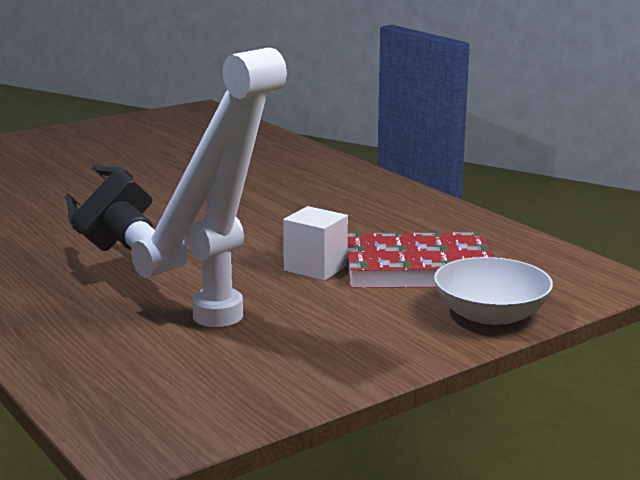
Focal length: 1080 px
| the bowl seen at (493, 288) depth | 1.57 m |
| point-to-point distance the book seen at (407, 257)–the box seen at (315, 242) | 0.14 m |
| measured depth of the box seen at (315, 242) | 1.61 m |
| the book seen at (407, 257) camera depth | 1.64 m |
